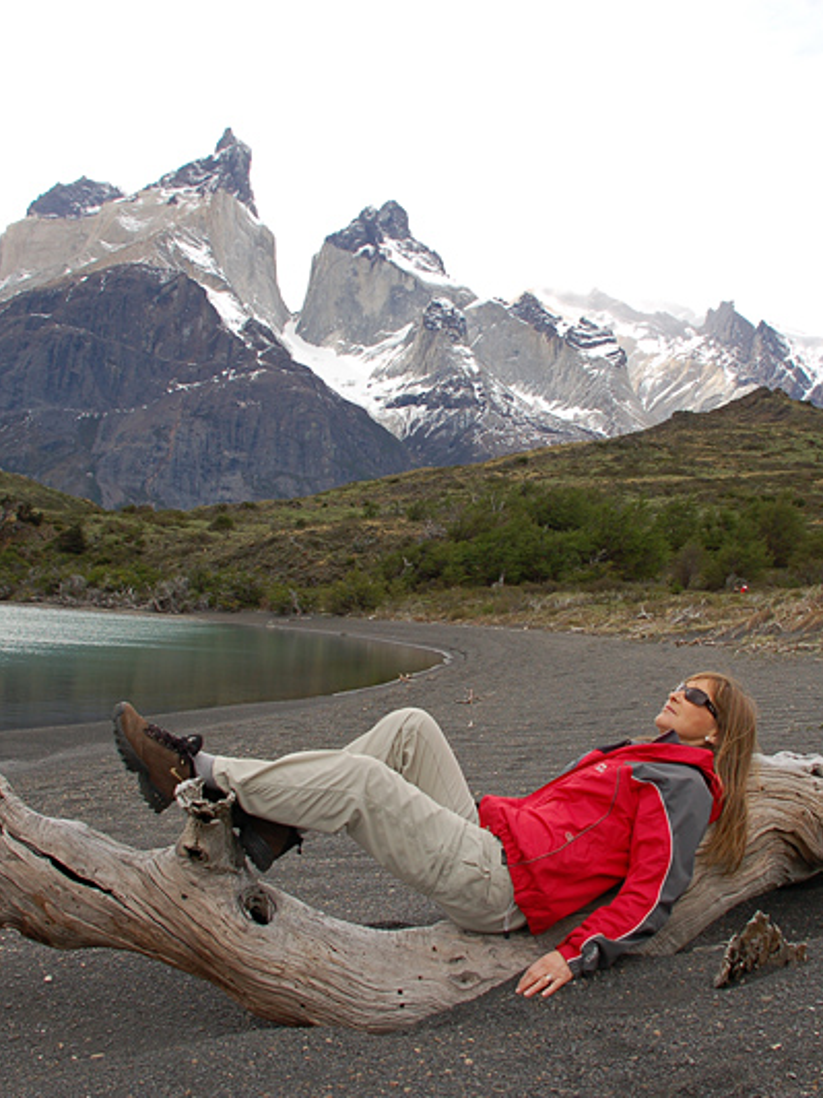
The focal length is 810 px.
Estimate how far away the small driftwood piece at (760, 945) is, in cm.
287.3
